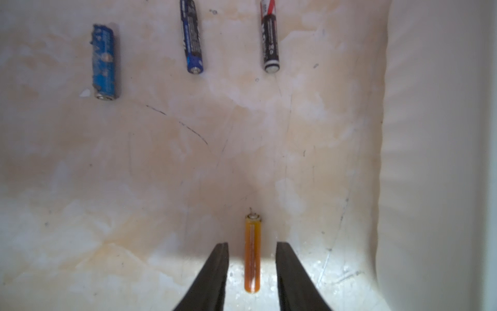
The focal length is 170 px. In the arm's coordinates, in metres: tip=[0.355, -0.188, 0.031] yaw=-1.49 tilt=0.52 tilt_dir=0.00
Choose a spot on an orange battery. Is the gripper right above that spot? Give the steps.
Orange battery: pixel (253, 258)
Where the gripper would land: (250, 241)
Error right in the image ~ 0.001 m
Error up in the image ~ -0.010 m
Image right, in the arm's axes = (cos(yaw), sin(yaw)) = (cos(-1.49), sin(-1.49)) = (0.081, -0.997)
Image up, in the arm's axes = (-sin(yaw), cos(yaw)) = (0.997, 0.081)
Move = error right * image right + error up * image up = 0.001 * (0.081, -0.997) + (-0.010) * (0.997, 0.081) = (-0.010, -0.002) m
Target = tip + move = (0.355, -0.188) + (-0.010, -0.002) = (0.345, -0.190) m
Length of the move = sqrt((-0.010)**2 + (-0.002)**2) = 0.010 m
Lined up (within 0.02 m)? 0.010 < 0.02, so yes
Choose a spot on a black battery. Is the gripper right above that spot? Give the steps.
Black battery: pixel (269, 40)
Where the gripper would land: (250, 241)
Error right in the image ~ 0.013 m
Error up in the image ~ 0.119 m
Image right, in the arm's axes = (cos(yaw), sin(yaw)) = (cos(-1.49), sin(-1.49)) = (0.081, -0.997)
Image up, in the arm's axes = (-sin(yaw), cos(yaw)) = (0.997, 0.081)
Move = error right * image right + error up * image up = 0.013 * (0.081, -0.997) + 0.119 * (0.997, 0.081) = (0.120, -0.003) m
Target = tip + move = (0.355, -0.188) + (0.120, -0.003) = (0.475, -0.191) m
Length of the move = sqrt(0.120**2 + (-0.003)**2) = 0.120 m
Lined up (within 0.02 m)? 0.120 >= 0.02, so no
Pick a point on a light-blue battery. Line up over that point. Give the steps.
Light-blue battery: pixel (104, 61)
Where the gripper would land: (250, 241)
Error right in the image ~ -0.091 m
Error up in the image ~ 0.106 m
Image right, in the arm's axes = (cos(yaw), sin(yaw)) = (cos(-1.49), sin(-1.49)) = (0.081, -0.997)
Image up, in the arm's axes = (-sin(yaw), cos(yaw)) = (0.997, 0.081)
Move = error right * image right + error up * image up = -0.091 * (0.081, -0.997) + 0.106 * (0.997, 0.081) = (0.098, 0.099) m
Target = tip + move = (0.355, -0.188) + (0.098, 0.099) = (0.453, -0.089) m
Length of the move = sqrt(0.098**2 + 0.099**2) = 0.139 m
Already lined up (within 0.02 m)? 0.139 >= 0.02, so no
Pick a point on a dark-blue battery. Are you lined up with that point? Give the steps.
Dark-blue battery: pixel (192, 37)
Where the gripper would land: (250, 241)
Error right in the image ~ -0.036 m
Error up in the image ~ 0.120 m
Image right, in the arm's axes = (cos(yaw), sin(yaw)) = (cos(-1.49), sin(-1.49)) = (0.081, -0.997)
Image up, in the arm's axes = (-sin(yaw), cos(yaw)) = (0.997, 0.081)
Move = error right * image right + error up * image up = -0.036 * (0.081, -0.997) + 0.120 * (0.997, 0.081) = (0.117, 0.046) m
Target = tip + move = (0.355, -0.188) + (0.117, 0.046) = (0.472, -0.142) m
Length of the move = sqrt(0.117**2 + 0.046**2) = 0.126 m
Lined up (within 0.02 m)? 0.126 >= 0.02, so no
